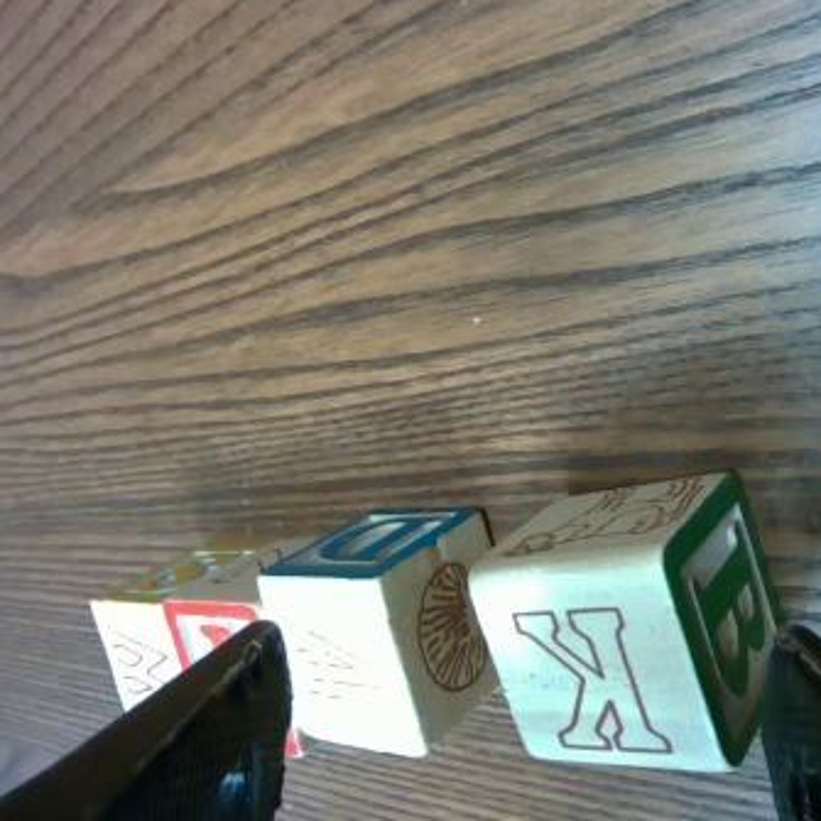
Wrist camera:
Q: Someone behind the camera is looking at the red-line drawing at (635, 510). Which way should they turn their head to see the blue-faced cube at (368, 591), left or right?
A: Left
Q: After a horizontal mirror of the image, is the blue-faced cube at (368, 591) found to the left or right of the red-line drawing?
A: Right
